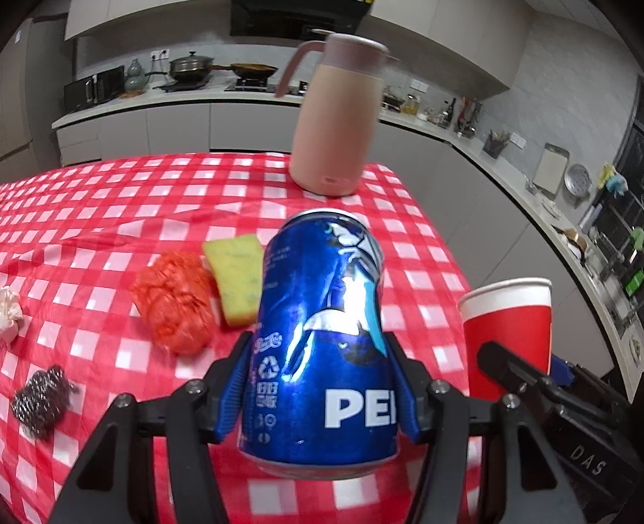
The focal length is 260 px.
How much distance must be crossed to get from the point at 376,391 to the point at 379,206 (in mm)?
391

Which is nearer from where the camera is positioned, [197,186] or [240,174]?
[197,186]

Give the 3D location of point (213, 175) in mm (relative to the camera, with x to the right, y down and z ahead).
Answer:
(-188, -151, 399)

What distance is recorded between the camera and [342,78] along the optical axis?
28.4 cm

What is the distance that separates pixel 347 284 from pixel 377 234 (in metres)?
0.293

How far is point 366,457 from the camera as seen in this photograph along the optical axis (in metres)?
0.061

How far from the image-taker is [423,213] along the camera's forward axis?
45.4cm

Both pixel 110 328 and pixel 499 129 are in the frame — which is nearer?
pixel 110 328

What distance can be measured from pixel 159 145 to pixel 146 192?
140.2cm

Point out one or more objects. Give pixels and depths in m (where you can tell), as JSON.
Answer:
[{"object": "crumpled white tissue", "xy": [4, 313]}, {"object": "red checked tablecloth", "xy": [113, 203], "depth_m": 0.303}, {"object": "yellow sponge", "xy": [235, 279], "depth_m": 0.235}, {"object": "crumpled red bag", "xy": [174, 303], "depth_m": 0.179}, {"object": "steel scourer", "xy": [42, 400]}, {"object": "blue Pepsi can", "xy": [323, 342], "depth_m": 0.077}]

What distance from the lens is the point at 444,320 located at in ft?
0.922

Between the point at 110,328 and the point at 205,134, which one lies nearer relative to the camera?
the point at 110,328

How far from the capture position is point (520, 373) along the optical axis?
0.292 ft

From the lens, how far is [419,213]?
45.0 cm

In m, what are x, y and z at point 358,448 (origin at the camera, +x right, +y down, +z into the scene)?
(0.011, 0.055, 0.061)

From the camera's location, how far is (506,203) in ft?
3.816

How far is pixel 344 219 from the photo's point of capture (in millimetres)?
112

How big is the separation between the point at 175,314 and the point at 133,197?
28.0 centimetres
